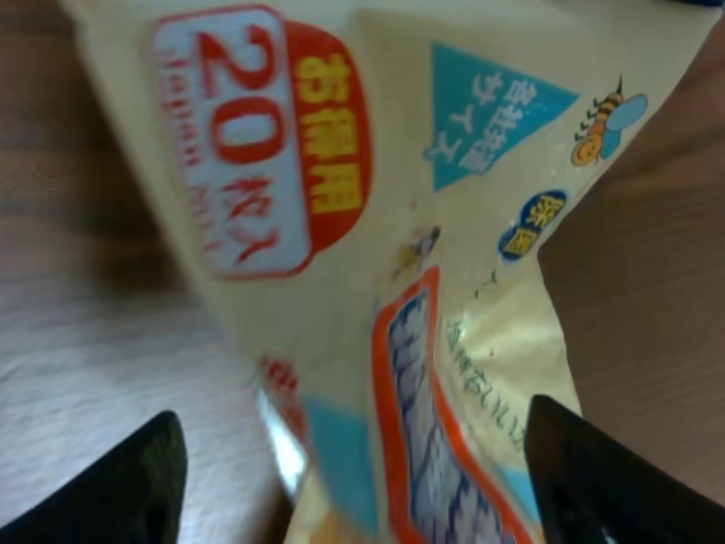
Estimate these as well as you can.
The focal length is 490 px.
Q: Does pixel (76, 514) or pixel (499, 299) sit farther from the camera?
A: Pixel (499, 299) is further.
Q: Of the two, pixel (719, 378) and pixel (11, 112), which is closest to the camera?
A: Pixel (11, 112) is in front.
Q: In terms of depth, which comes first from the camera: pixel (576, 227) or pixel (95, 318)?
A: It looks like pixel (95, 318) is nearer.
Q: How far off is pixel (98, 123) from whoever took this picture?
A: 115 mm from the camera.
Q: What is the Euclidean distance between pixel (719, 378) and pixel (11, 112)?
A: Looks like 283 mm.
